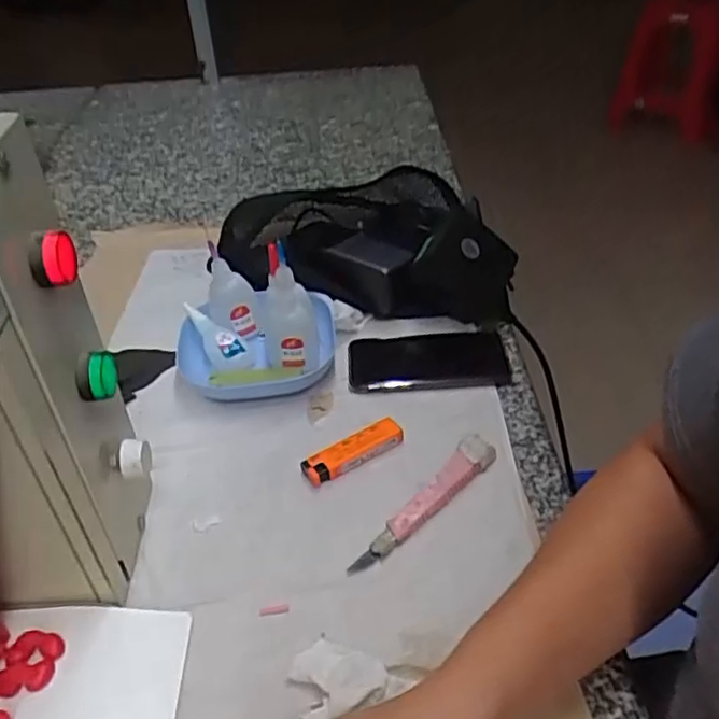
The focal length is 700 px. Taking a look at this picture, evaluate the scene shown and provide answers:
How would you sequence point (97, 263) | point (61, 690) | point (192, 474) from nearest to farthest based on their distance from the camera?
point (61, 690), point (192, 474), point (97, 263)

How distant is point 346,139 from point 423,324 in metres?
0.49

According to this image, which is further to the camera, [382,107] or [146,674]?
[382,107]

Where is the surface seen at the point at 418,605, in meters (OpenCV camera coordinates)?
(0.037, 0.154, 0.441)

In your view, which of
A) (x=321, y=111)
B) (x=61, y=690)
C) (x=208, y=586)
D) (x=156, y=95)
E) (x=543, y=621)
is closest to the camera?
(x=543, y=621)

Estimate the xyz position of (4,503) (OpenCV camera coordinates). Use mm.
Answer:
(-197, 80, 392)

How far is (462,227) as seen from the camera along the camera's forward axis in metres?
0.67

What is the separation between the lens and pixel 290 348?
60.6cm

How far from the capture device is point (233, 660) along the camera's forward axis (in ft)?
1.38

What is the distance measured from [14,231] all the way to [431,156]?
2.395 ft

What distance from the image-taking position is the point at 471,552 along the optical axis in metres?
0.47

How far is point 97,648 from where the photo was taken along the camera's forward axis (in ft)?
1.37

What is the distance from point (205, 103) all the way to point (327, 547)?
3.231 feet

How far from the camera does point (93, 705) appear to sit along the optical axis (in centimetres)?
39.2

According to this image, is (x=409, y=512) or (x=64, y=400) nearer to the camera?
(x=64, y=400)

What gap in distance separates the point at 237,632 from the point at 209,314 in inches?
11.95

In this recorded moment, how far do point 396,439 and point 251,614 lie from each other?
0.17 m

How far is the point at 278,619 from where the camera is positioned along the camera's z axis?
1.444 ft

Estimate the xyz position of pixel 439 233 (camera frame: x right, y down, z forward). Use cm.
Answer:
(7.5, -11.9, 66.2)

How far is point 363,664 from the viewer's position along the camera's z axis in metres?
0.40

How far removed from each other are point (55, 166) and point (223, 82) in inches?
16.23

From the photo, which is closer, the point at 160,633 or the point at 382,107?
the point at 160,633

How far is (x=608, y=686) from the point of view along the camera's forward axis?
0.40 metres
